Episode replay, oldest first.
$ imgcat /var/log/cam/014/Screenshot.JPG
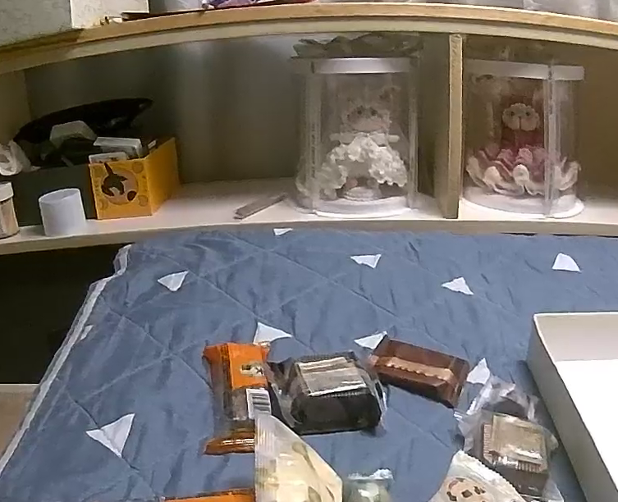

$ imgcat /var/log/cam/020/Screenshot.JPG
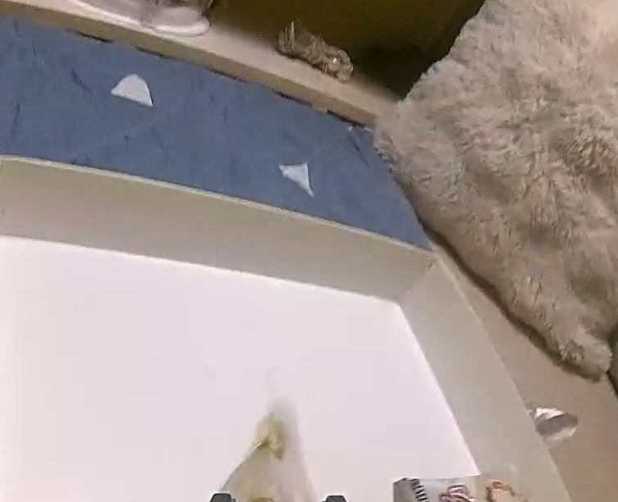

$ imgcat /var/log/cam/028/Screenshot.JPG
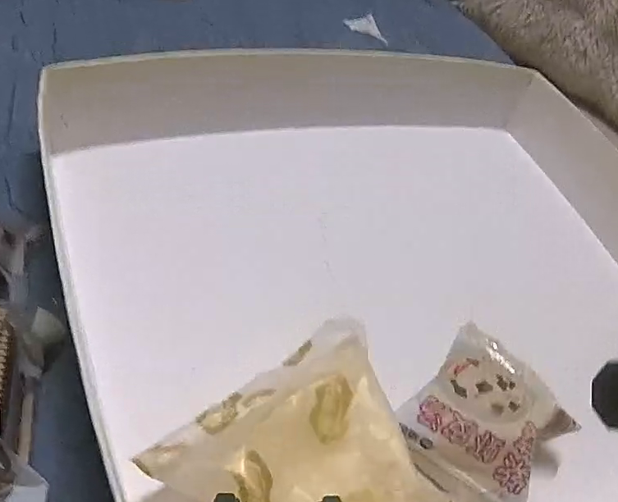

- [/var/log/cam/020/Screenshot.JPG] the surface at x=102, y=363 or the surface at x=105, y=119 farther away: the surface at x=105, y=119
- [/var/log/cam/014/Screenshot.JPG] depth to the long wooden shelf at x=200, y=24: 72.1 centimeters
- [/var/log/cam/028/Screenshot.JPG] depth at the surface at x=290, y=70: 33.0 centimeters
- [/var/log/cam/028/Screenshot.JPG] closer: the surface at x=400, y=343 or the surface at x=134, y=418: the surface at x=134, y=418
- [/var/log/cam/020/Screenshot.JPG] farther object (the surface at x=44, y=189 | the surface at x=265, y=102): the surface at x=265, y=102
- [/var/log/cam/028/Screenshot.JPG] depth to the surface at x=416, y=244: 30.9 centimeters
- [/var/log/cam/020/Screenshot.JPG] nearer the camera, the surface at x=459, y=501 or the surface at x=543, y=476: the surface at x=459, y=501
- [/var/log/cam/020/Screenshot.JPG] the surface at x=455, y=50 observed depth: 62.8 centimeters
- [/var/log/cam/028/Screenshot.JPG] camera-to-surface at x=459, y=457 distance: 20.8 centimeters
